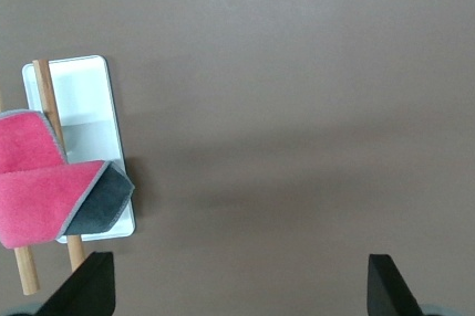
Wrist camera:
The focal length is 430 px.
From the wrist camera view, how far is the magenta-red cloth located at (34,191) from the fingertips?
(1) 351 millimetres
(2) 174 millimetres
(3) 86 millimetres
(1)
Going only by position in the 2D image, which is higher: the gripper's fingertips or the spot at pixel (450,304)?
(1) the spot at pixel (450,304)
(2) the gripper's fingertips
(2)
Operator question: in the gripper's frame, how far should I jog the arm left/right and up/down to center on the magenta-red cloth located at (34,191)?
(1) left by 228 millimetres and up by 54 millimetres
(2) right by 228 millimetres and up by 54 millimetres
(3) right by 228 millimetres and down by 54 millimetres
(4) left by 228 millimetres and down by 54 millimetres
(4)
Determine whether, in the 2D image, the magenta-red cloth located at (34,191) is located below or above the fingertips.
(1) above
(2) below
(1)
